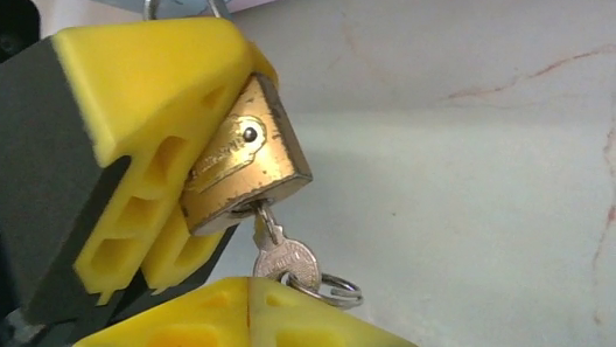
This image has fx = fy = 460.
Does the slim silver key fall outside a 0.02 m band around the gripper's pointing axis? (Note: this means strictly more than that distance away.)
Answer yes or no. no
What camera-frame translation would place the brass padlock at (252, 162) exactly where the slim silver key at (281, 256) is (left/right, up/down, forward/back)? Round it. 0.01 m to the right, then 0.02 m down, then 0.01 m forward
